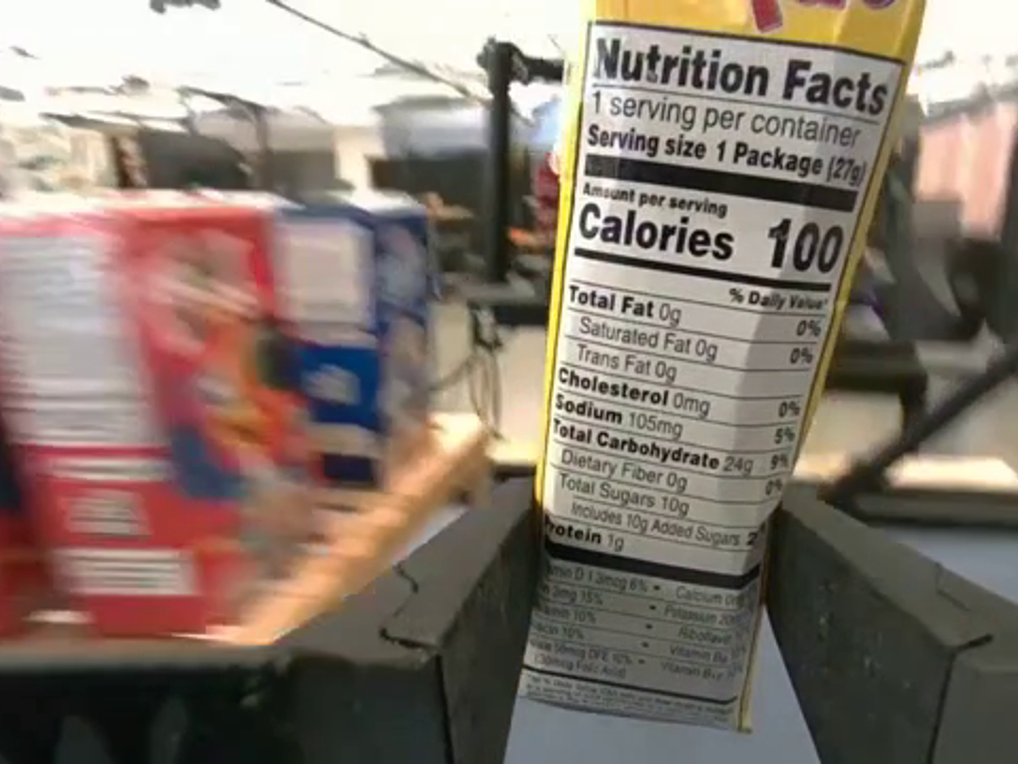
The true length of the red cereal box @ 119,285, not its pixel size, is 11.8 centimetres.
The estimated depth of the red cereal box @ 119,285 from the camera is 17.0 centimetres.
